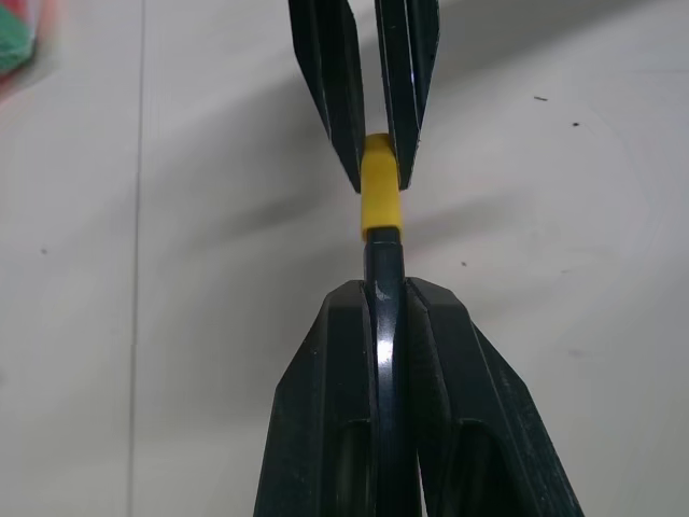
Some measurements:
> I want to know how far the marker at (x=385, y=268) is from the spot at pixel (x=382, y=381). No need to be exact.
1 inch
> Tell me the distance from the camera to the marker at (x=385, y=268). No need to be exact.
4 inches
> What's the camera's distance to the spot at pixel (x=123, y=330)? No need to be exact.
9 inches
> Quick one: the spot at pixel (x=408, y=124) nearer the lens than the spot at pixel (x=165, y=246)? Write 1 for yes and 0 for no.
1
